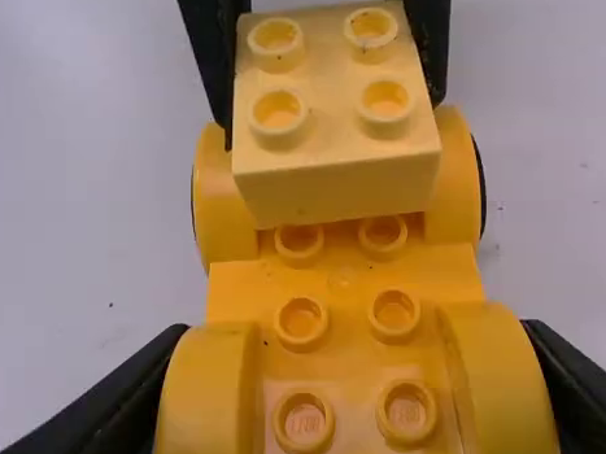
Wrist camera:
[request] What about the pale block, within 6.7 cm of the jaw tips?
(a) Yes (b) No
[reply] (a)
